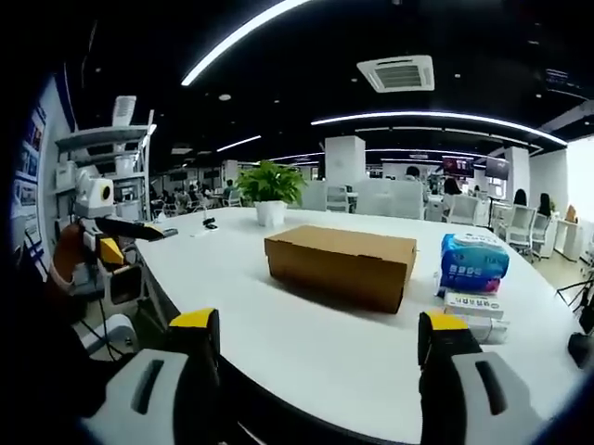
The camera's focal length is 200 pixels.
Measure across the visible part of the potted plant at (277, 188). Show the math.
True size ≈ 28.2 cm
Edge pixels: (253, 202), (302, 175)
Size in pixels = √((302 - 253)² + (202 - 175)²) = 56 px
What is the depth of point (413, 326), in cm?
24.9
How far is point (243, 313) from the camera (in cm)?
30.1
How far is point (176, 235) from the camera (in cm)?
79.9
